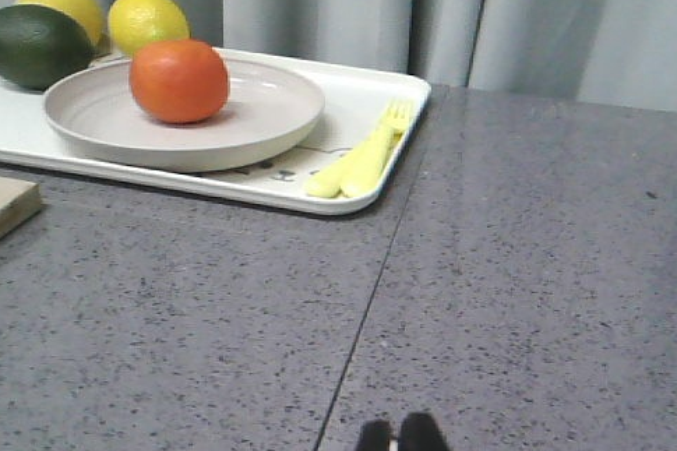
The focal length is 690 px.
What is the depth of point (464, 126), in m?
0.581
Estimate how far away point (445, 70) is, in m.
0.664
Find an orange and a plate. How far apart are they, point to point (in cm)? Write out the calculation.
Orange: at (179, 80), depth ≈ 49.0 cm
Plate: at (272, 109), depth ≈ 55.9 cm
Difference in the image plane ≈ 5.4 cm
Depth difference = 55.9 - 49.0 = 6.9 cm
Total distance = √(difference in the image plane² + depth difference²) = √(5.4² + 6.9²) = 8.8 cm
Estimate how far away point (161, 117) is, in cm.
51.1
